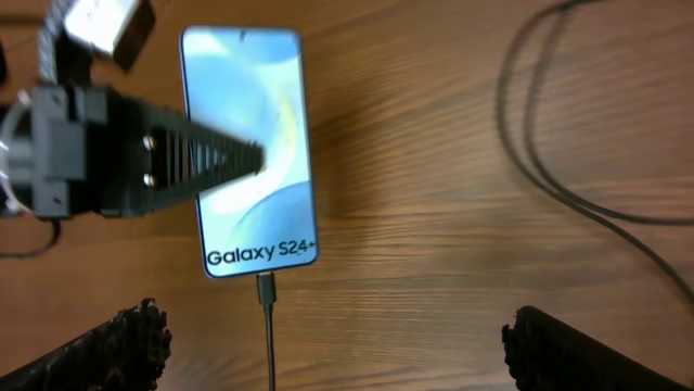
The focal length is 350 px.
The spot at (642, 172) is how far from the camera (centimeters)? about 28.9 centimeters
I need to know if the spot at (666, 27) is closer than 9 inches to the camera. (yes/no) no
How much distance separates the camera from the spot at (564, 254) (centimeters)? about 30.9 centimeters
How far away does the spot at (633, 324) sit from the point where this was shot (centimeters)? about 29.0 centimeters
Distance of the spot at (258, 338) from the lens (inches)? about 16.9 inches
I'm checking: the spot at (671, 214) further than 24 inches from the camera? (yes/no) no
